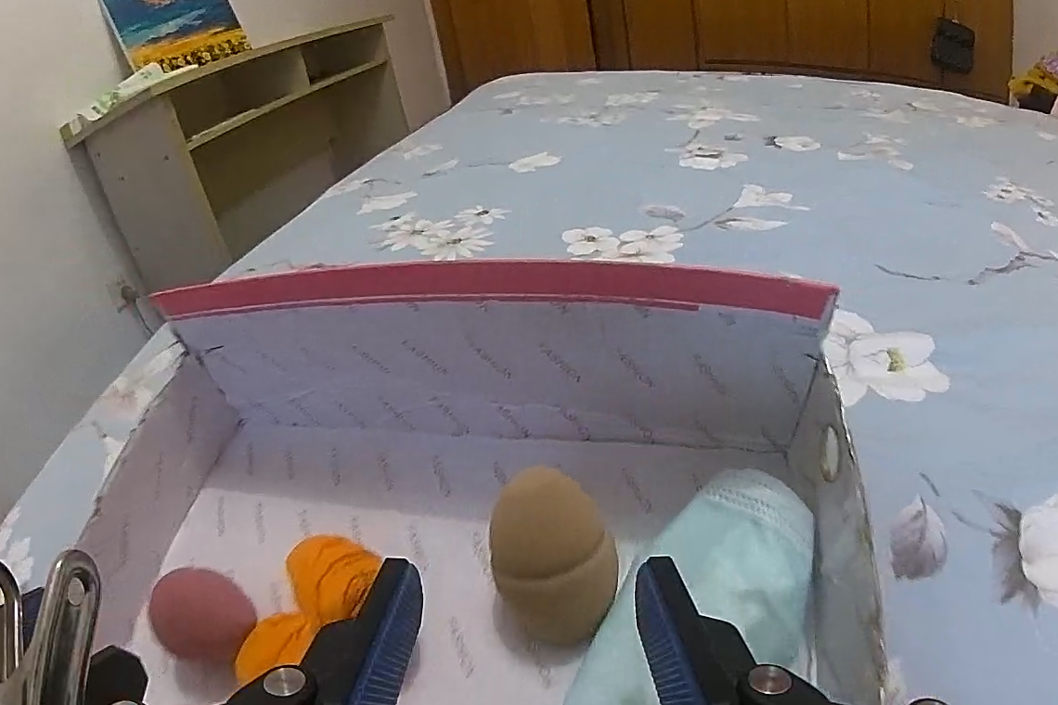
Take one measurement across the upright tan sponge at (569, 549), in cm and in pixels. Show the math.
Physical span: about 3.8 cm
Opposite edges: (495, 583), (609, 531)
Span in pixels = sqrt((609 - 495)^2 + (583 - 531)^2) = 125 px
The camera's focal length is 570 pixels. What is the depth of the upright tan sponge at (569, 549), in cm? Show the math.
Distance from the camera = focal length * physical span / span in pixels = 570 * 3.8 / 125 = 17.3 cm
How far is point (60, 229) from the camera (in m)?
0.982
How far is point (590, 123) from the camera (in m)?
0.675
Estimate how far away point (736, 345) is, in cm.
17.5
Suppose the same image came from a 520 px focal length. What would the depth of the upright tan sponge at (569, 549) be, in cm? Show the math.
Distance from the camera = focal length * physical span / span in pixels = 520 * 3.8 / 125 = 15.8 cm
